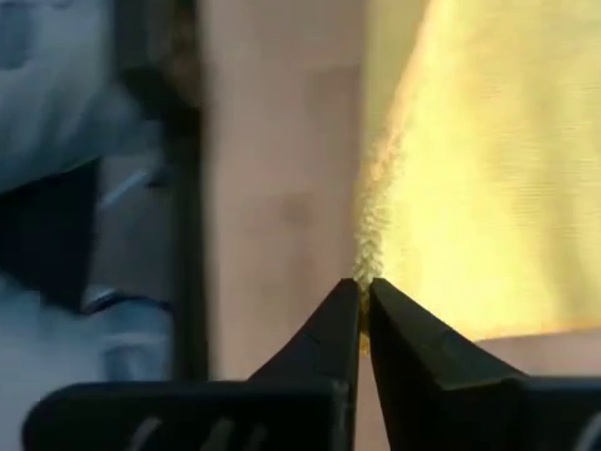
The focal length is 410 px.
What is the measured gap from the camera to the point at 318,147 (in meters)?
0.20

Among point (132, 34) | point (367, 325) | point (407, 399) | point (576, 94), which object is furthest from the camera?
point (576, 94)

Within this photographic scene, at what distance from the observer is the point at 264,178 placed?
0.20 metres

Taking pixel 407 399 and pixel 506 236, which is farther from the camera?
pixel 506 236

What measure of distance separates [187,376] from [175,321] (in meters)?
0.03

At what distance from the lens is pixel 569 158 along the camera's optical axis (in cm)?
18.3

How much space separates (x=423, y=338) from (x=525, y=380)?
0.114ft

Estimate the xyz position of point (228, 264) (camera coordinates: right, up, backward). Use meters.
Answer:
(-0.033, -0.018, -0.192)

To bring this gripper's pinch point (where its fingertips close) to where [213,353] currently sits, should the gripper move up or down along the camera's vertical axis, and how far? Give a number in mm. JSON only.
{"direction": "down", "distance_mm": 38}

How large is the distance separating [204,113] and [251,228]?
0.07m

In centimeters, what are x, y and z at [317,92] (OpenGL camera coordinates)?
(0.9, 6.9, -21.2)

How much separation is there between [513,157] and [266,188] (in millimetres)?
119

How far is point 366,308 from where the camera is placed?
3.67 inches

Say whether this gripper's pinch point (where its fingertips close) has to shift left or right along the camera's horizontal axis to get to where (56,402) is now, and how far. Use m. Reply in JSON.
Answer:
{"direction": "left", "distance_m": 0.038}

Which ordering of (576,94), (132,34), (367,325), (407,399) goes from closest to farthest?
(407,399) → (367,325) → (132,34) → (576,94)

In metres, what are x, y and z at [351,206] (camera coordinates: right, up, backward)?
(0.024, 0.009, -0.193)

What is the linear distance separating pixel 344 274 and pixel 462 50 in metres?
0.13

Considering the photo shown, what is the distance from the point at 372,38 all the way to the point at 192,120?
105 mm

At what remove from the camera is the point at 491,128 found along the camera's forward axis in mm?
190

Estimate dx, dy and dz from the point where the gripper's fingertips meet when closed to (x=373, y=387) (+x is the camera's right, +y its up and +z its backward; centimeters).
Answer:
(1.5, -5.0, -6.2)

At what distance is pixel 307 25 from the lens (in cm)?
22.3

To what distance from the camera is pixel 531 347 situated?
0.17 metres

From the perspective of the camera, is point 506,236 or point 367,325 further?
point 506,236

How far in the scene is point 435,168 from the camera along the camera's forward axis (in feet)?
0.61

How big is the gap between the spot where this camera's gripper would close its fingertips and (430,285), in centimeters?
7.6

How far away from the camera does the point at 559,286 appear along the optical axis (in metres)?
0.17

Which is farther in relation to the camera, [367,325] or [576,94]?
[576,94]
